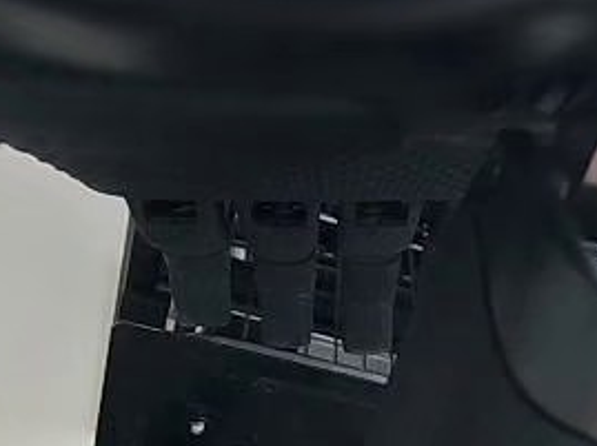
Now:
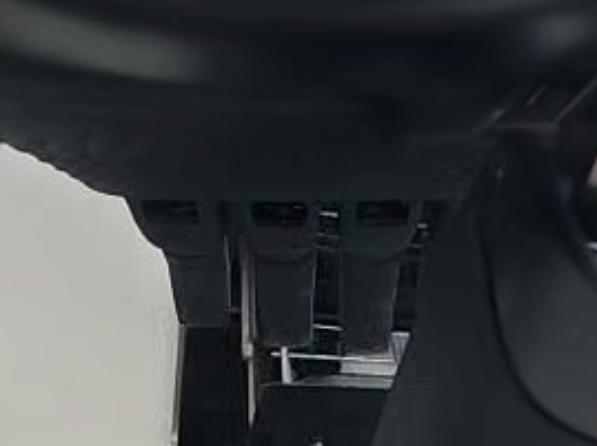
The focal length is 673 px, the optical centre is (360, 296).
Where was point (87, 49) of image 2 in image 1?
on the gripper
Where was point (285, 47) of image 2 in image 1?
on the gripper
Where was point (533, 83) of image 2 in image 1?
on the gripper
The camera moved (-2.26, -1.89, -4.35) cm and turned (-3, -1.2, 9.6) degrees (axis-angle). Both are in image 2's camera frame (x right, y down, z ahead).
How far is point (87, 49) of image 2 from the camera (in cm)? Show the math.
Same point in image 1: it moves with the camera, so can't triangulate
Depth ≈ 6.3 cm
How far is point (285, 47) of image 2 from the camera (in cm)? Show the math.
Same point in image 1: it moves with the camera, so can't triangulate
Depth ≈ 6.2 cm
